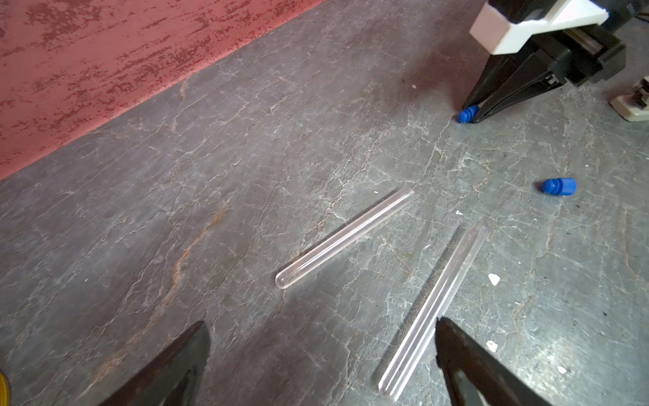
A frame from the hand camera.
- Would a gripper starting at the right edge of the image have more or less risk of hitting the blue stopper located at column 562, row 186 than one at the left edge?
- more
- Pushing the blue stopper in a straight line until it touches the test tube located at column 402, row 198: which way does the blue stopper travel in the camera's view, right or left?
- left
- Judging by the camera image, is 'the gripper is not to the right of the test tube' false or true?
- true
